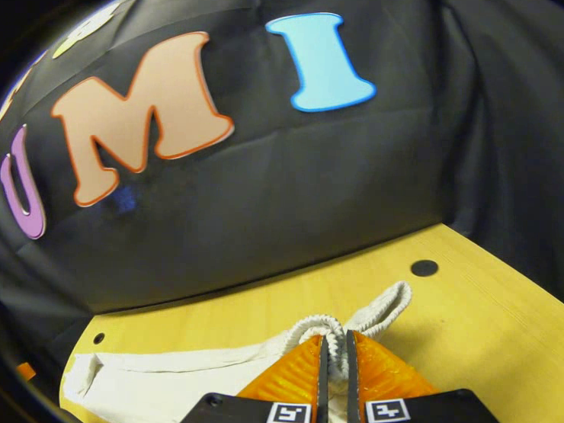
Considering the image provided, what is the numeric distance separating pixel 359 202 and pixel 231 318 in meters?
0.37

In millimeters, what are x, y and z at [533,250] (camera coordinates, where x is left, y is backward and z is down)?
(-670, -389, 102)

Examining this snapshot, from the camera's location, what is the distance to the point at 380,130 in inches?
16.67

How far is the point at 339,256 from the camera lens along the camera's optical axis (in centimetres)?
52.9

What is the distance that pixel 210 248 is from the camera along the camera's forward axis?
1.586 ft

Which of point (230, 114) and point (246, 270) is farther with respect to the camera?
point (246, 270)

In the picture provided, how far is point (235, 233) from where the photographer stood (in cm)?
47.5

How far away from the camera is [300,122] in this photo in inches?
16.47

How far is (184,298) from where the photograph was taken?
54.8 cm

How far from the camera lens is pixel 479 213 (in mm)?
479

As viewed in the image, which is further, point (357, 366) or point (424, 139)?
point (424, 139)

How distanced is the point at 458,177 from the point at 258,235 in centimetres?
48.1

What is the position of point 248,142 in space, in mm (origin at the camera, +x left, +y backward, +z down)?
(65, -425, -140)

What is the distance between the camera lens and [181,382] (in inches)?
11.05

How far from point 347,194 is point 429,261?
0.22 meters

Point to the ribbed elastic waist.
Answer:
(344,325)

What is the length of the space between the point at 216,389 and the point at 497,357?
0.39 meters

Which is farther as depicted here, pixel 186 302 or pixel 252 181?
pixel 186 302
